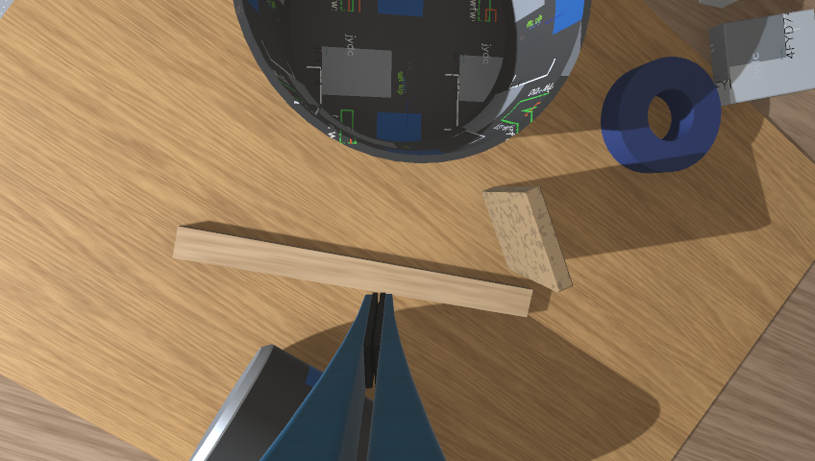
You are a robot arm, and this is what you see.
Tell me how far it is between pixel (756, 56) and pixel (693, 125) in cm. 6.7 centimeters
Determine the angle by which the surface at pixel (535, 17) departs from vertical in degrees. 11°
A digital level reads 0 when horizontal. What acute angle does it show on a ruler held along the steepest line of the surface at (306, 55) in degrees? 0°
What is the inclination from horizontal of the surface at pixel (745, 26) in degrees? 1°
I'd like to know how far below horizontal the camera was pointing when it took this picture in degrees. 80°
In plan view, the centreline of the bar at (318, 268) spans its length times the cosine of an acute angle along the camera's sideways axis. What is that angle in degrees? 12°
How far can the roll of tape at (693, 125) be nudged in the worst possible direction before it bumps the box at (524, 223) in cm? 8.1 centimeters
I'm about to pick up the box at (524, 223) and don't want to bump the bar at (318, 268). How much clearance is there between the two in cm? 1.0 centimeters
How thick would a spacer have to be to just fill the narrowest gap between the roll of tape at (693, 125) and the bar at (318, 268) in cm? 10.2 centimeters
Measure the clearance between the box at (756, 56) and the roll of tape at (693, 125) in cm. 1.4 centimeters
